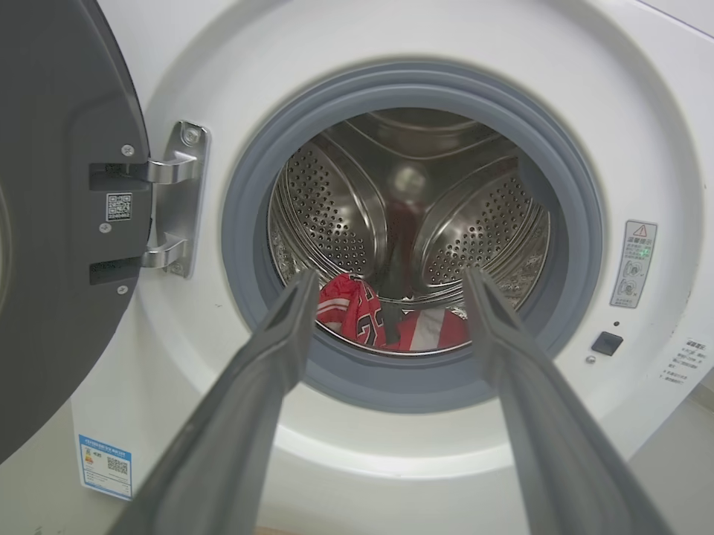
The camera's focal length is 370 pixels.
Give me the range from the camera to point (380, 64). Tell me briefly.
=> Maybe 273 millimeters.
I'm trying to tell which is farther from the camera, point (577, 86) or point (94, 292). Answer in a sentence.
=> The more distant is point (94, 292).
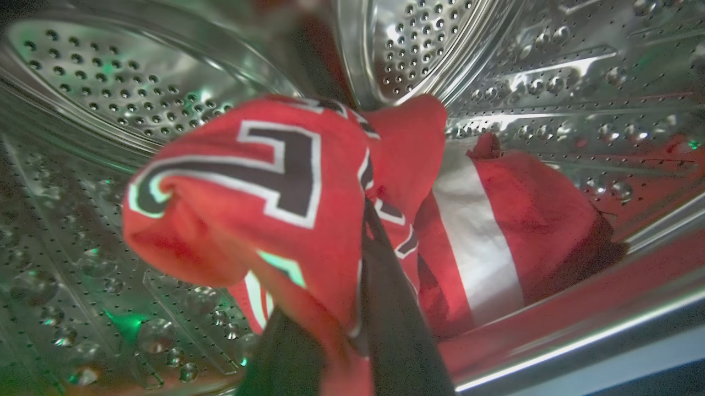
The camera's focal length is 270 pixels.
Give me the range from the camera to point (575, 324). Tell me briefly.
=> Maybe 144 millimeters.
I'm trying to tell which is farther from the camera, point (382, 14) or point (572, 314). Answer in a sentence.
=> The more distant is point (382, 14).
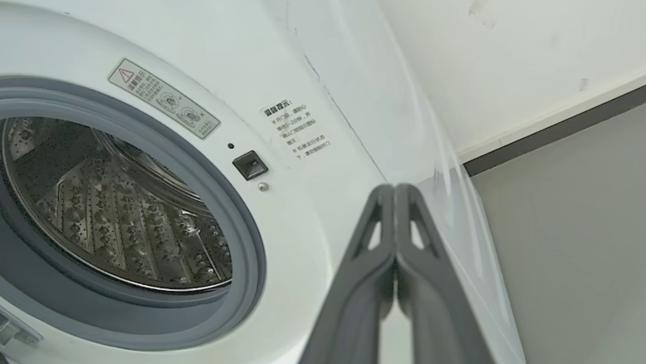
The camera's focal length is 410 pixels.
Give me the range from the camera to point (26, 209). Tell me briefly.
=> Maybe 565 millimeters.
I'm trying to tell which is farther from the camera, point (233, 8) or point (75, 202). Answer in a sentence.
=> The more distant is point (75, 202).
